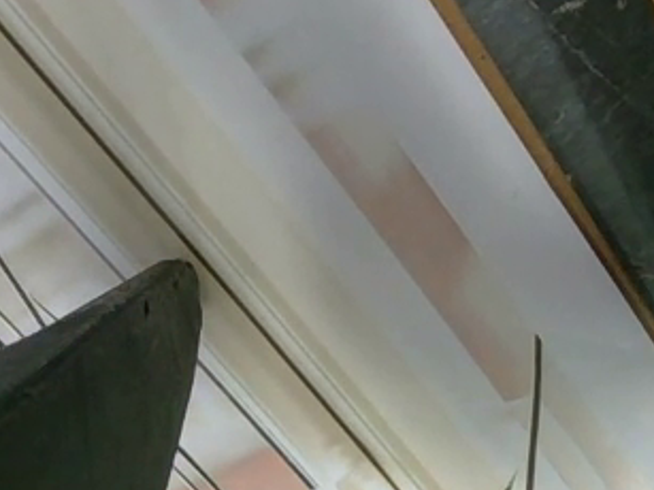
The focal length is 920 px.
The range from the camera to the spot at pixel (480, 169) is 0.141 metres.
From the viewpoint of this photo, the spot at pixel (439, 135) is 0.140 metres away.
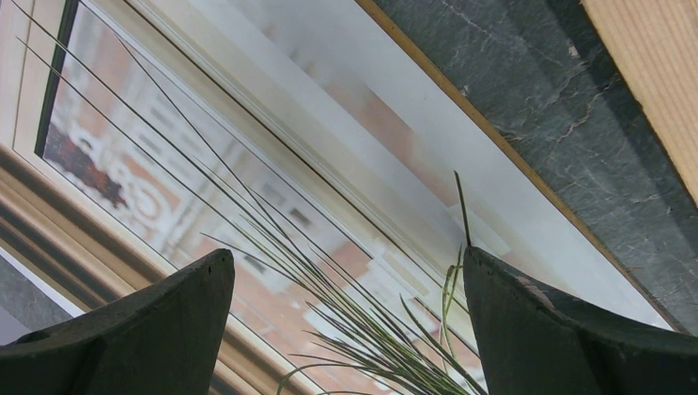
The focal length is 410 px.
The range from the camera to the spot at pixel (492, 313) is 0.117 metres.
From the viewpoint of this photo, the spot at pixel (331, 226) is 0.166 metres away.
